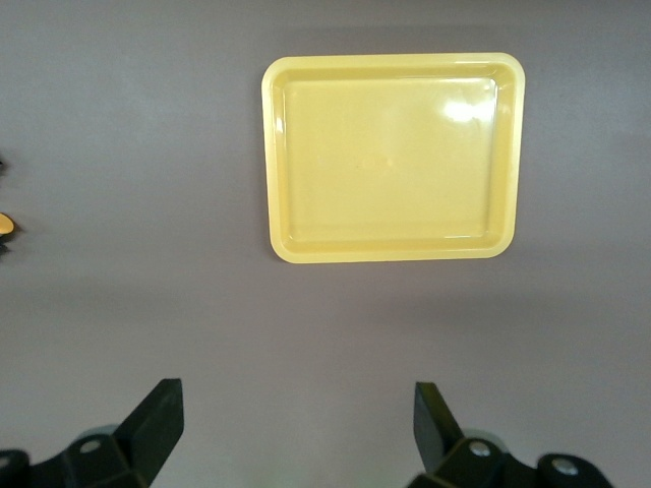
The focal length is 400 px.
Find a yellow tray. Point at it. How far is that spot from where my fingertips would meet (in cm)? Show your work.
Where the fingertips would meet: pixel (302, 388), depth ≈ 16.4 cm
Yellow tray: pixel (392, 149), depth ≈ 53.8 cm
Forward = object depth − fingertip depth = 53.8 − 16.4 = 37.4 cm
Right of the fingertips ≈ 9.8 cm
Down from the fingertips ≈ -19.1 cm
Distance = √(forward² + right² + down²) = √(37.4² + 9.8² + (-19.1)²) = 43.1 cm
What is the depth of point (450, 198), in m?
0.555
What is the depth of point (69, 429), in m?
0.625
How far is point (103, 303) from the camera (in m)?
0.580
